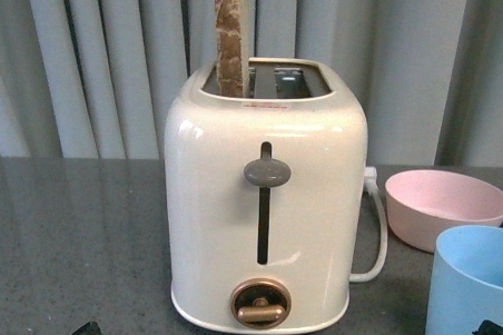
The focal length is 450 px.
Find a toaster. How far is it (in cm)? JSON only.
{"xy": [266, 166], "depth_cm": 22.6}
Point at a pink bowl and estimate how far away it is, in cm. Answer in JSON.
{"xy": [428, 203], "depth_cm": 48.9}
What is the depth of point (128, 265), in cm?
39.8
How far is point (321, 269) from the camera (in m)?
0.278
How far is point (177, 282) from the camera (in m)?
0.305
